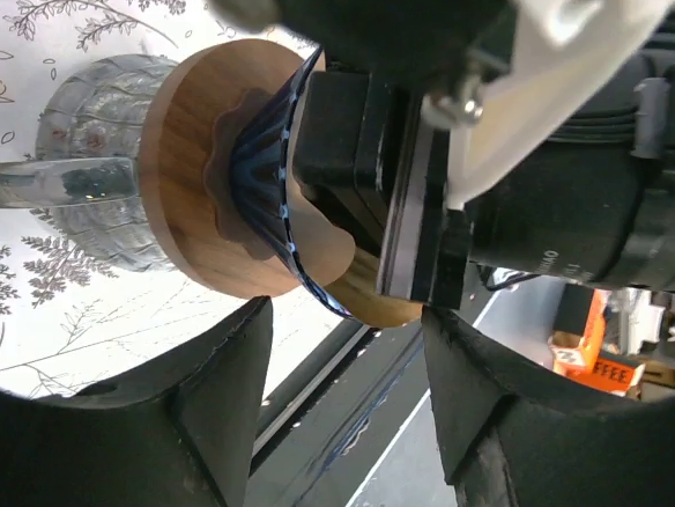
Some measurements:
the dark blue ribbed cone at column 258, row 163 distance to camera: 5.3 in
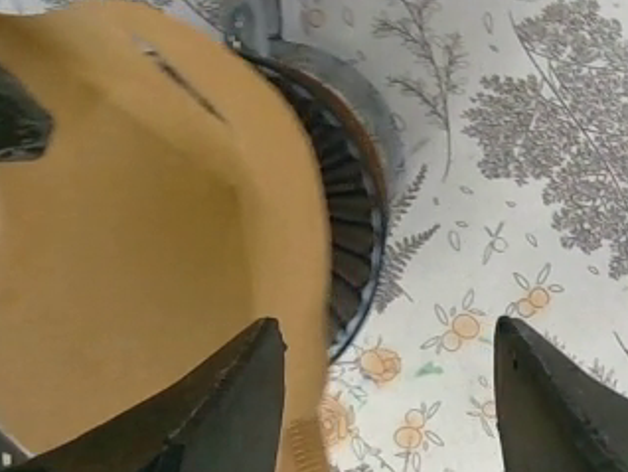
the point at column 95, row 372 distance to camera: 7.6 in
